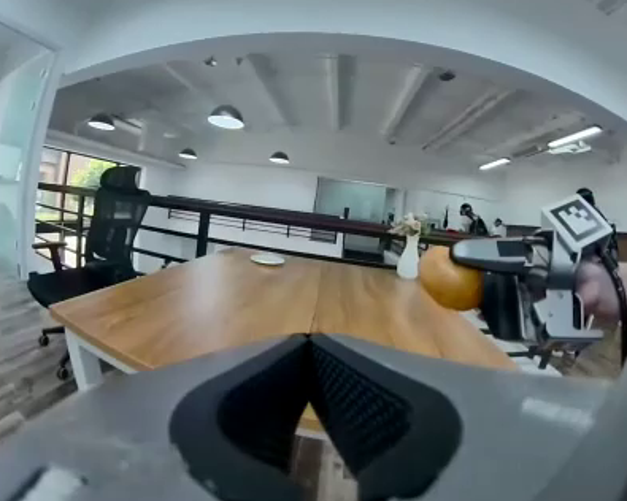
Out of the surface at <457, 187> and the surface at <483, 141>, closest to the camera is the surface at <483, 141>.
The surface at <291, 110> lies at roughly 5.60 metres from the camera.
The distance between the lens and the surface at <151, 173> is 7.31 metres.
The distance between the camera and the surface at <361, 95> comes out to 4.57 metres.
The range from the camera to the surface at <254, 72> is 3.59 metres.
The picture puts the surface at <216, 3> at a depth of 1.12 metres.
